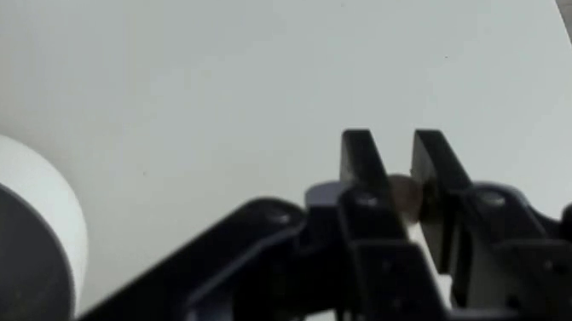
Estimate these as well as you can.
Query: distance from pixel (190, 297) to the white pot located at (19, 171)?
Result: Roughly 393 mm
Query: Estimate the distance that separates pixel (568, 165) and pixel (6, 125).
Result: Roughly 521 mm
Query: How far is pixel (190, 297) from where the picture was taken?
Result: Roughly 98 mm
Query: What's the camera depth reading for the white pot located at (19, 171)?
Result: Roughly 449 mm
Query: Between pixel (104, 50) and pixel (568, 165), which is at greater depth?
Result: Pixel (568, 165)
